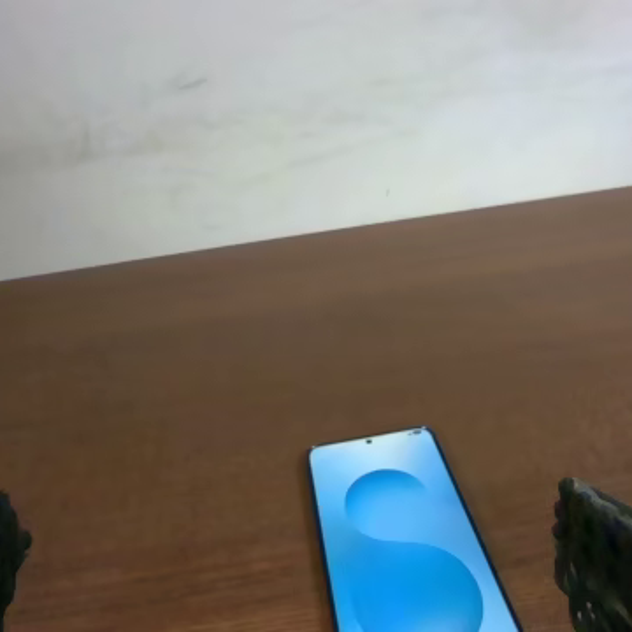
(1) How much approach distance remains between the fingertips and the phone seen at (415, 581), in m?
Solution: roughly 0.105 m
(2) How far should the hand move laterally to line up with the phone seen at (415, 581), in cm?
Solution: 5.5 cm to the right
